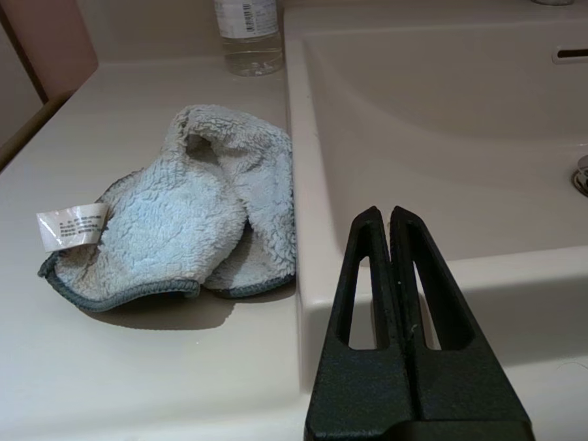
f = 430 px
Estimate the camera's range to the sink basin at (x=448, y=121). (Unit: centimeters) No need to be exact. It's 44 cm away.
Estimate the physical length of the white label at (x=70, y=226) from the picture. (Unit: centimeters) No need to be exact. It's about 3 cm long.
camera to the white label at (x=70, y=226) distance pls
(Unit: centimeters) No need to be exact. About 21 cm.
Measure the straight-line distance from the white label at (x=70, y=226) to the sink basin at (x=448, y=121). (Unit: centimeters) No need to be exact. It's about 36 cm.
